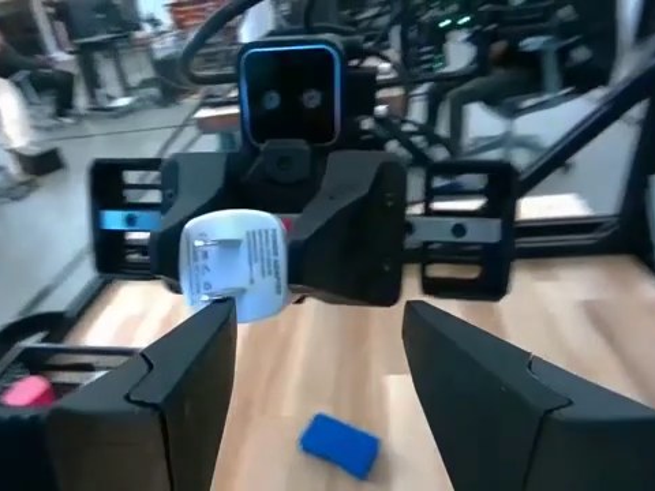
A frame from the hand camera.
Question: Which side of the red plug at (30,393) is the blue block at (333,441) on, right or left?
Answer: right

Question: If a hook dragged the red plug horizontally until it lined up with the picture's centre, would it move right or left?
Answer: right

